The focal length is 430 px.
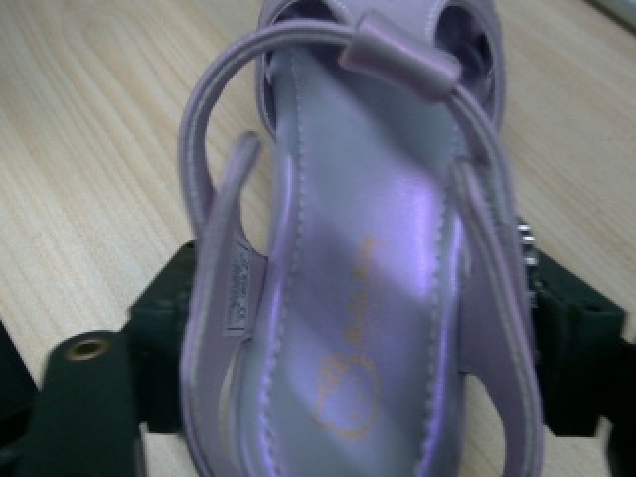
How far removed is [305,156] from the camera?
0.107 metres

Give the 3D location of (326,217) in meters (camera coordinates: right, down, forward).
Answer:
(0.002, -0.005, 0.104)

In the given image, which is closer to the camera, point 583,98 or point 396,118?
point 396,118

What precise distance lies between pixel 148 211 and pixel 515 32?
0.139 m

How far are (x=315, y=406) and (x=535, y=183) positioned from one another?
0.093 m

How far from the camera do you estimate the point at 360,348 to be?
0.105 meters

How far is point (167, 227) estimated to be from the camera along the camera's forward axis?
0.129 metres

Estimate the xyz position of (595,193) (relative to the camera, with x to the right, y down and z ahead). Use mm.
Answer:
(84, -14, 131)

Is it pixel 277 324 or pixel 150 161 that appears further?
pixel 150 161

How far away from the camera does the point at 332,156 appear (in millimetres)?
112

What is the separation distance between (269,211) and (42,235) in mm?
68

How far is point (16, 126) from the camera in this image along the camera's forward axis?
0.142 meters

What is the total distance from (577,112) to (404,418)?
0.369 feet

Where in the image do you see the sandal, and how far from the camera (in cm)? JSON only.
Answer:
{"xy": [362, 199], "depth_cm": 11.3}

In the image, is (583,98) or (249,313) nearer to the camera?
(249,313)

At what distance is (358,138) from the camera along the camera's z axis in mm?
117

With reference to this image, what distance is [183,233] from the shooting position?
0.420 ft

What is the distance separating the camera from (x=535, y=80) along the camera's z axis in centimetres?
14.5
